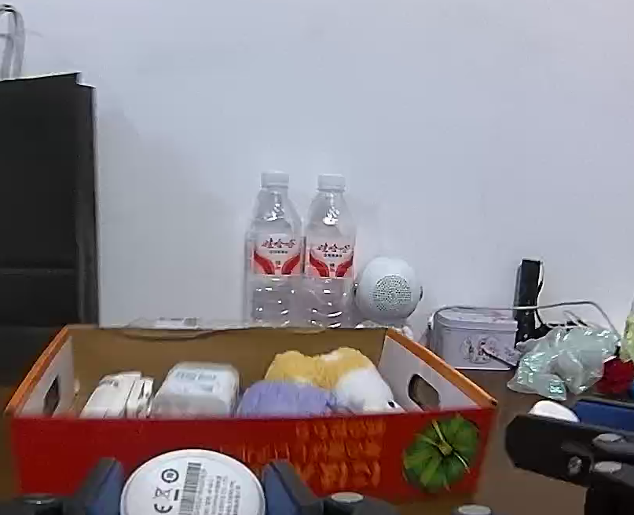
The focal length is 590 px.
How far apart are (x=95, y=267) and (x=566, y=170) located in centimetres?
66.2

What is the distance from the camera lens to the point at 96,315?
2.175 feet

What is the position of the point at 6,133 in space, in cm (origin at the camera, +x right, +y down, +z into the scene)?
(-30.8, -13.5, 53.0)

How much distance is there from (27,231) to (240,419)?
0.333 meters

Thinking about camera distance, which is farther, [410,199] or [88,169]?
[410,199]

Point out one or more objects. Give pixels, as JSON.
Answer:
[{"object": "box", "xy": [247, 460]}, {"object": "round white disc", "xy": [192, 505]}]

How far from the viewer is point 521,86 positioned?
2.534 feet

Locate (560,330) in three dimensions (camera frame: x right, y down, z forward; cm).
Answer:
(31.4, 8.3, 70.0)

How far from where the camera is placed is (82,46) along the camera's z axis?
643 millimetres

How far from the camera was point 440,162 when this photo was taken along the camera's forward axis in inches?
29.94

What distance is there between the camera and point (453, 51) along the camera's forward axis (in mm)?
746

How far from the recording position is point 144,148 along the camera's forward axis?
67.5 cm

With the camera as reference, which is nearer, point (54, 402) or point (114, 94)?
point (54, 402)

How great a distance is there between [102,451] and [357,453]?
16.5 centimetres

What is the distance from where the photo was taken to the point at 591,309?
33.18 inches

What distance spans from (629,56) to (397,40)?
40.7 cm

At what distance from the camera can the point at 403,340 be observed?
1.850 feet

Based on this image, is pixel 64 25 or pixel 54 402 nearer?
pixel 54 402
